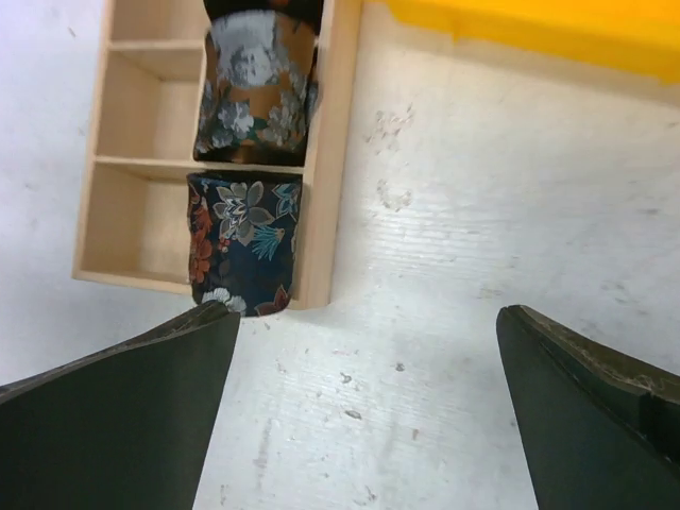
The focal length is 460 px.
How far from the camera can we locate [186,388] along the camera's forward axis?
0.115 meters

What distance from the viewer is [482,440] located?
280 millimetres

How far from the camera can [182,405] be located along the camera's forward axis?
11.3 cm

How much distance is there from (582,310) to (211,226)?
218 mm

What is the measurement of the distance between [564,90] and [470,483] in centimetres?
25.2

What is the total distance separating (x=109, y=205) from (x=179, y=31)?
141mm

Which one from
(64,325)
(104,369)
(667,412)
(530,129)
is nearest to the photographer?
(667,412)

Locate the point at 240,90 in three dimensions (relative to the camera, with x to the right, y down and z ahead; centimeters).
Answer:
(-4.9, -8.1, 23.2)

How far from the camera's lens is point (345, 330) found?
1.016ft

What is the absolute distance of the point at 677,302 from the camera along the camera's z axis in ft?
0.826

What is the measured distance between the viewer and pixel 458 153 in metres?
0.293

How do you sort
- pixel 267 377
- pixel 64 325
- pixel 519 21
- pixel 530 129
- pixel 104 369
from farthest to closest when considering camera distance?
1. pixel 64 325
2. pixel 267 377
3. pixel 530 129
4. pixel 519 21
5. pixel 104 369

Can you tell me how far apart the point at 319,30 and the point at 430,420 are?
24.6 cm

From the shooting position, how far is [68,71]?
0.388 m

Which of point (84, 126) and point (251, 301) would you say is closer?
point (251, 301)

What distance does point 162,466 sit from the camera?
0.103m

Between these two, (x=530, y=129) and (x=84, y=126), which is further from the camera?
(x=84, y=126)

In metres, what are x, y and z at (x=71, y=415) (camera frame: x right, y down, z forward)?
(-0.041, 0.025, 0.073)

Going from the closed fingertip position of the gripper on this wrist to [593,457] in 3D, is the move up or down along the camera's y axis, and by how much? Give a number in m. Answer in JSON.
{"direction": "down", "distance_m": 0.020}

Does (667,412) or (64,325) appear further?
(64,325)

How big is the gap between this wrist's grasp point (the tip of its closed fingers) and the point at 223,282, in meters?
0.111

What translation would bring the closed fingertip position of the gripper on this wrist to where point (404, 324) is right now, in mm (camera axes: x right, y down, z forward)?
(34, 27, 149)

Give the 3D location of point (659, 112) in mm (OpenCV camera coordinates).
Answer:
(190, -85, 259)

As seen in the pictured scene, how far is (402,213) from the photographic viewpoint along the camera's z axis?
11.89 inches

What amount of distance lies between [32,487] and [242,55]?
21.2cm

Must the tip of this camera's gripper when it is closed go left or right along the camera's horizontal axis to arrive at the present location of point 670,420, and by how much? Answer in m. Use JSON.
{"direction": "right", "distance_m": 0.038}

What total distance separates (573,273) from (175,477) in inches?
9.60
